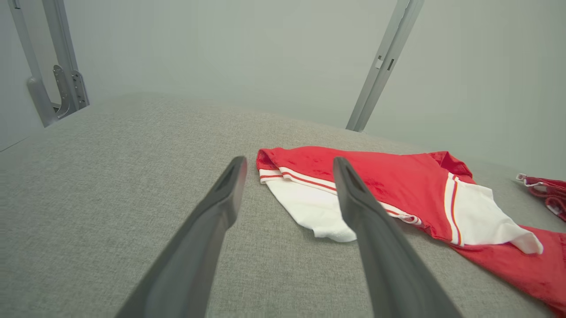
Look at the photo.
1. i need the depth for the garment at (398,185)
27.5 cm
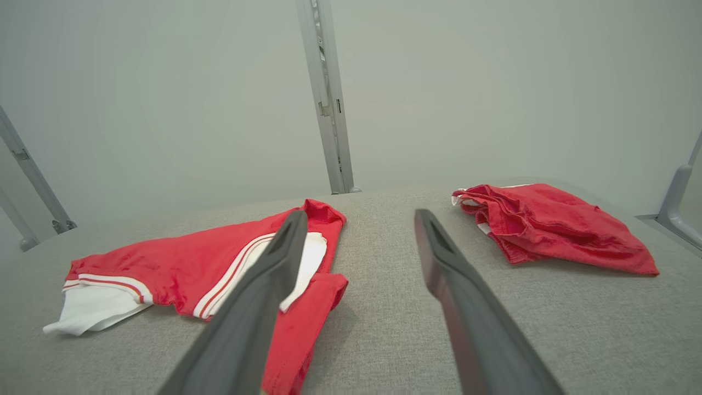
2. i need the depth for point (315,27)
53.1 cm
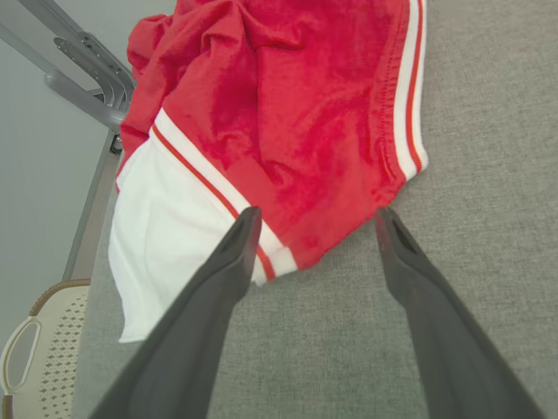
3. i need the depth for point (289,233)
13.4 cm
